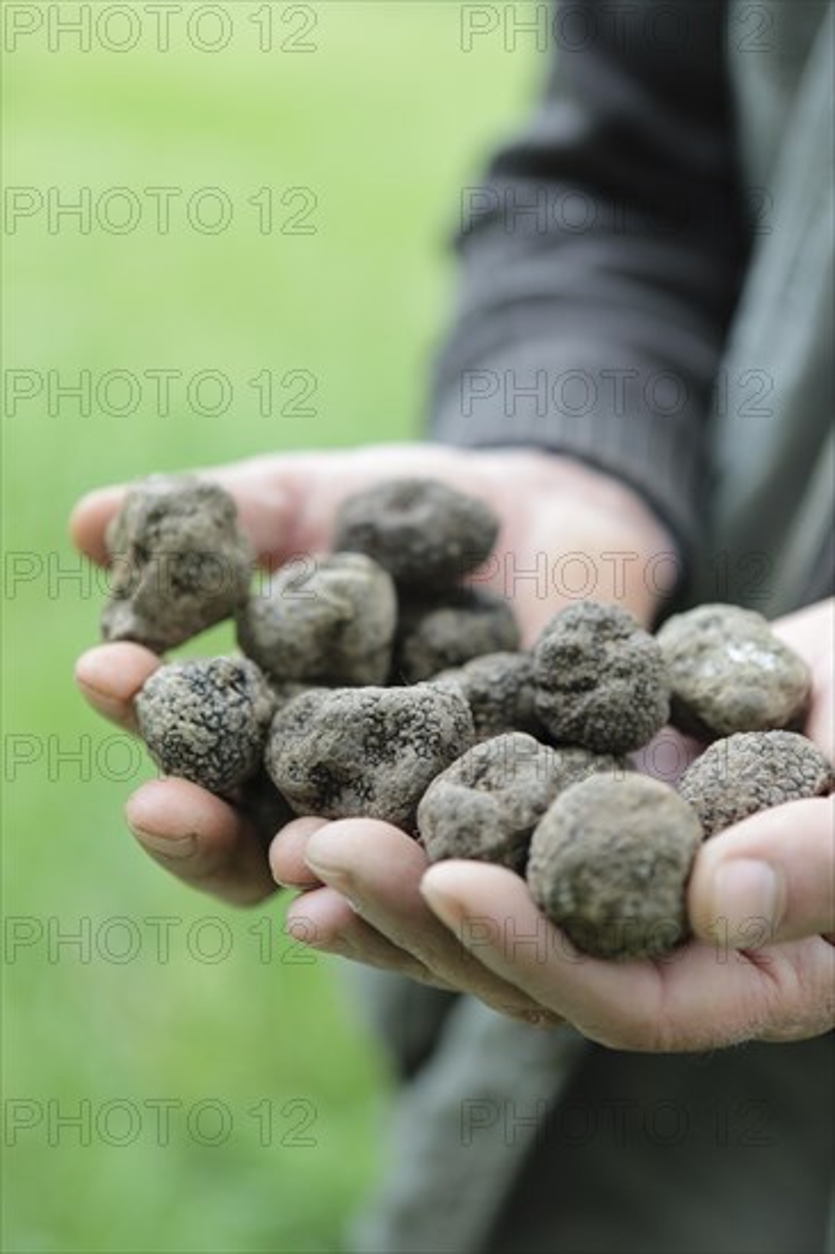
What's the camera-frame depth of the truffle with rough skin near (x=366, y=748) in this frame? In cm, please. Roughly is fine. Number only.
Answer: 45
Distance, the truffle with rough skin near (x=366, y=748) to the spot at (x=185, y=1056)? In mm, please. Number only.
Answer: 231
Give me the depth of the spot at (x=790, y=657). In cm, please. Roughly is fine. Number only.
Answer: 47
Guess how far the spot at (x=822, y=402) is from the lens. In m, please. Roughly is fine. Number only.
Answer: 0.52
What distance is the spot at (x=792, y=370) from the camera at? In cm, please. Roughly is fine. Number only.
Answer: 52
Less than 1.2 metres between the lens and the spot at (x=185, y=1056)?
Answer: yes
